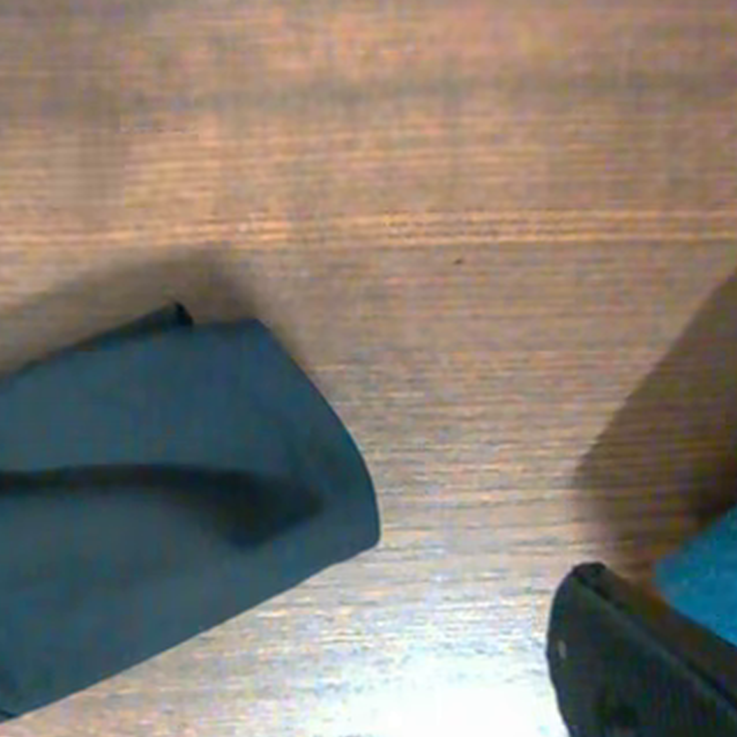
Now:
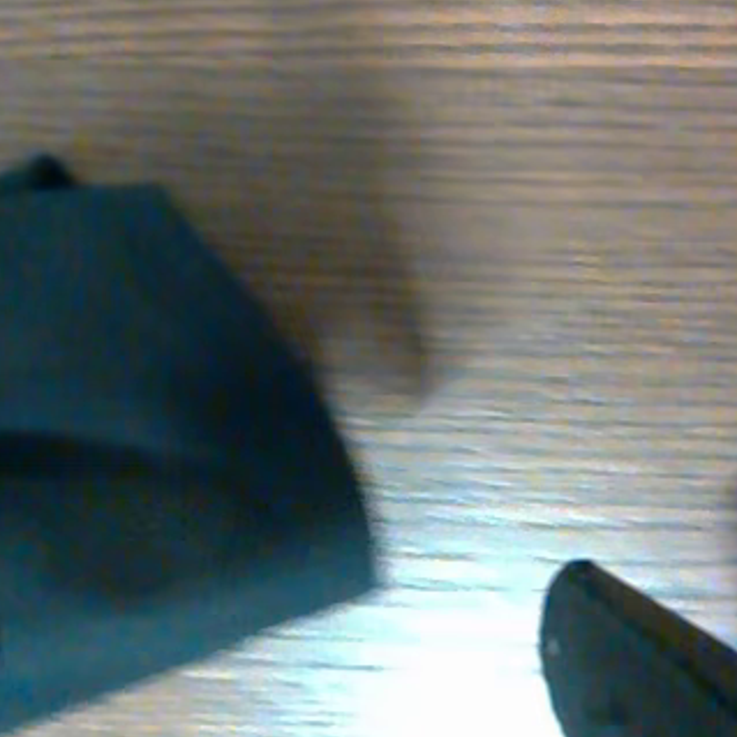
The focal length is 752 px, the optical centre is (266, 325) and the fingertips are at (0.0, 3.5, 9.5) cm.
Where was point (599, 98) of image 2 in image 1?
[476, 260]
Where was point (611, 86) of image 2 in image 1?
[482, 253]
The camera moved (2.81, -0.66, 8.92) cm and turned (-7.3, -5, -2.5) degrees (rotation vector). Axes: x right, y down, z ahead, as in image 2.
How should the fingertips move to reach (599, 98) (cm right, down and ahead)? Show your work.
Match in image 1: (476, 260)
Lens distortion: small
Without the rotation = (476, 260) rotated by (7.3, 5, 2.5) degrees = (559, 170)
Parallax in y = 170 - 98 = 72 px
Pixels from centre = 170 - 325 = -155 px
Depth = (focal length × move down - pixels from centre × move ahead) / parallax = (752 × (-0.66) - (-155) × 8.92) / 72 = (-496.32 - (-1382.6)) / 72 = 886.28 / 72 = 12.3 cm
Right of the camera = (x - centre x) × depth / focal length = (599 - 266) × 12.3 / 752 = 5.4 cm
Down from the camera = (y - centre y) × depth / focal length = (98 - 325) × 12.3 / 752 = -3.7 cm
Offset = (right, down, depth) - fingertips = (5.4, -3.7, 12.3) - (0.0, 3.5, 9.5) = (5.4, -7.2, 2.8) cm
Between the fingers? no
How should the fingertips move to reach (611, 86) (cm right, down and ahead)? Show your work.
Match in image 1: (482, 253)
Lens distortion: small
Without the rotation = (482, 253) rotated by (7.3, 5, 2.5) degrees = (566, 162)
Parallax in y = 162 - 86 = 76 px
Pixels from centre = 162 - 325 = -163 px
Depth = (focal length × move down - pixels from centre × move ahead) / parallax = (752 × (-0.66) - (-163) × 8.92) / 76 = (-496.32 - (-1453.96)) / 76 = 957.64 / 76 = 12.6 cm
Right of the camera = (x - centre x) × depth / focal length = (611 - 266) × 12.6 / 752 = 5.8 cm
Down from the camera = (y - centre y) × depth / focal length = (86 - 325) × 12.6 / 752 = -4.0 cm
Offset = (right, down, depth) - fingertips = (5.8, -4.0, 12.6) - (0.0, 3.5, 9.5) = (5.8, -7.5, 3.1) cm
Between the fingers? no
